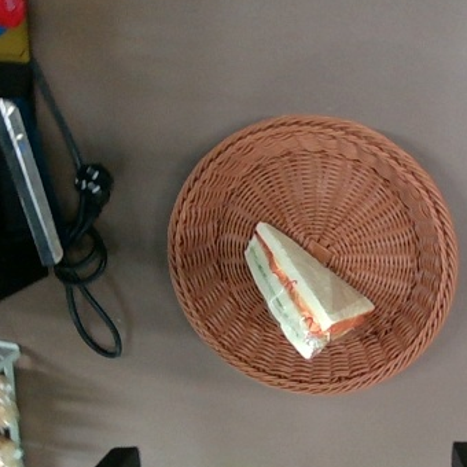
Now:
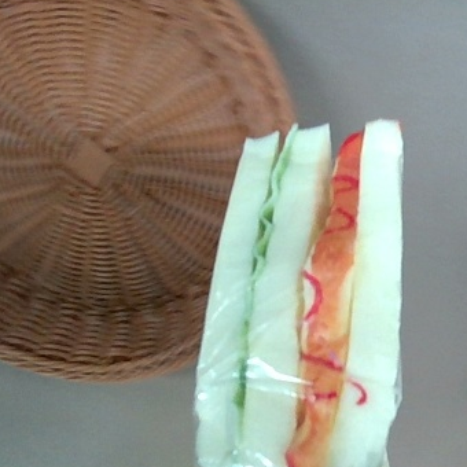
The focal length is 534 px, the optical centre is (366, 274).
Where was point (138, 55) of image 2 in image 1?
[342, 187]
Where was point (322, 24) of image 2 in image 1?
[456, 150]
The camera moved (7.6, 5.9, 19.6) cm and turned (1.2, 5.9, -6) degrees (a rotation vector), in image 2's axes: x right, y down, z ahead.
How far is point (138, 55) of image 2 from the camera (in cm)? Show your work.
Same point in image 1: (342, 187)
Lens distortion: small
With the camera's turn undone = (342, 187) rotated by (-1.2, -5.9, 6) degrees = (295, 193)
Parallax in x = 295 - 138 = 157 px
Pixels from centre = 295 - 366 = -71 px
Depth = (focal length * move right - pixels from centre * move ahead) / parallax = (534 * 7.6 - (-71) * 19.6) / 157 = (4058.4 - (-1391.6)) / 157 = 5450 / 157 = 34.7 cm
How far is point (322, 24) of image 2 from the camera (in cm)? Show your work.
Same point in image 1: (456, 150)
Lens distortion: small
With the camera's turn undone = (456, 150) rotated by (-1.2, -5.9, 6) degrees = (412, 170)
Parallax in y = 170 - 24 = 146 px
Pixels from centre = 170 - 274 = -104 px
Depth = (focal length * move down - pixels from centre * move ahead) / parallax = (534 * 5.9 - (-104) * 19.6) / 146 = (3150.6 - (-2038.4)) / 146 = 5189 / 146 = 35.5 cm
